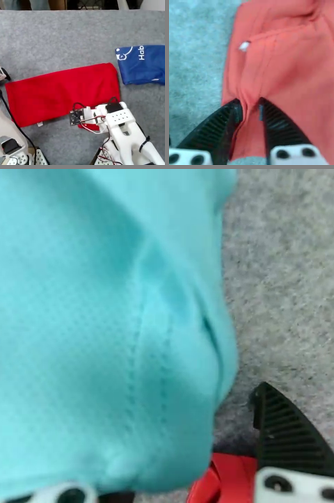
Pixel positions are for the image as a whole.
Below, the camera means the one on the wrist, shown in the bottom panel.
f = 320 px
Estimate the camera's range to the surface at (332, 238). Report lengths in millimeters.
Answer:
Around 102 millimeters.
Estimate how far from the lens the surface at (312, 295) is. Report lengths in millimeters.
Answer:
It's 108 millimeters away.
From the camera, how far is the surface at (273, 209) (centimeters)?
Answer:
Estimated at 9.9 centimeters.
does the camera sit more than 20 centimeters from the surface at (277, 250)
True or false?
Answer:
False
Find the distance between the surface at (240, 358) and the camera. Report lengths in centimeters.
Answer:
11.5 centimeters from the camera.
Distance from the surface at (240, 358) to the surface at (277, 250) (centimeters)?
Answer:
My estimate is 3.9 centimeters.
